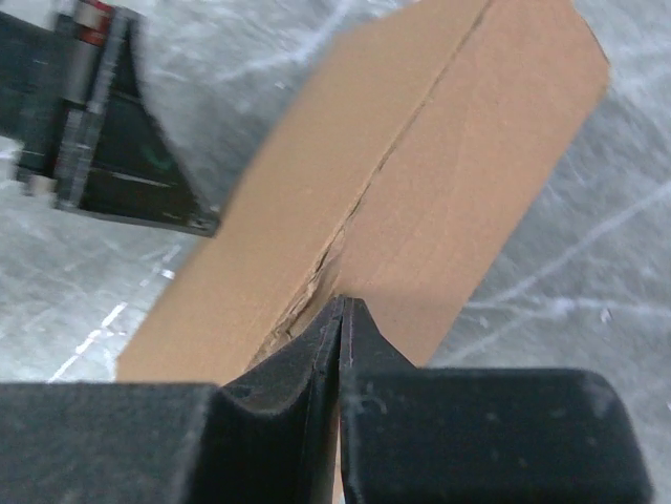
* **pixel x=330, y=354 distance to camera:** 4 inches
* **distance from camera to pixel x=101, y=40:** 9 inches
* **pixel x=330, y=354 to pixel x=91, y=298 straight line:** 12 inches
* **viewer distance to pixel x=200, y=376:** 8 inches
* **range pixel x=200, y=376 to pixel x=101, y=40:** 6 inches
